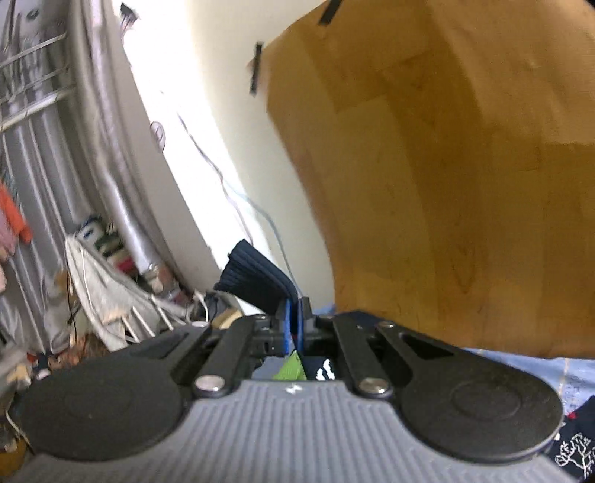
pixel (x=423, y=316) z distance from camera:
16 inches.
distance from camera to pixel (x=425, y=274):
15 inches.
viewer distance to pixel (x=152, y=305):
24 inches.
spatial distance pixel (x=207, y=365) to pixel (x=469, y=152):
13 inches.
pixel (x=469, y=152) distance from viewpoint:
10 inches.
